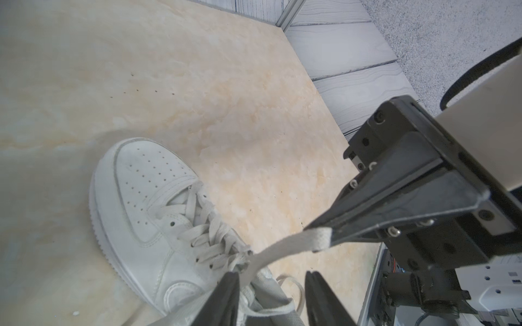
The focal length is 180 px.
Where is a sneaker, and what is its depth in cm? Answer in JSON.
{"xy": [171, 248], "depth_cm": 15.5}
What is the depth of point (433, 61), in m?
0.489
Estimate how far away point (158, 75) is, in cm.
27.7
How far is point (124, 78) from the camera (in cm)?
24.5
